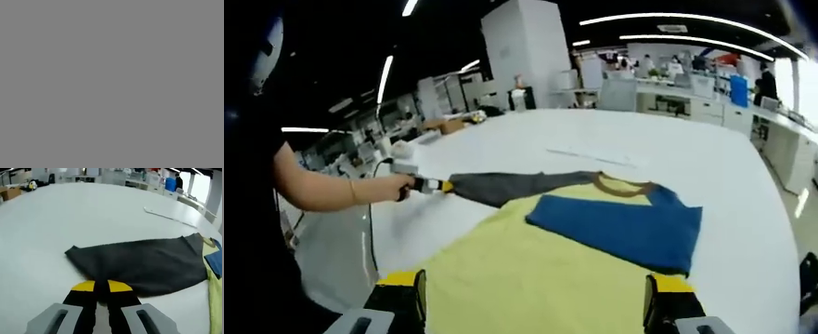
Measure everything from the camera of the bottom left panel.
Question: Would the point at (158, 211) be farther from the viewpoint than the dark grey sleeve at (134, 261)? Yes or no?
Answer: yes

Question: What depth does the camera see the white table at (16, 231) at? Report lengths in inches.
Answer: It's roughly 6.8 inches from the lens.

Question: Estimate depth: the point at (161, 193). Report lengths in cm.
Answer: Its depth is about 176.7 centimetres.

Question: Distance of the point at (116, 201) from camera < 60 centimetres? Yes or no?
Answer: yes

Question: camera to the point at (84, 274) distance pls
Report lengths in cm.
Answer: It's about 13.4 centimetres away.

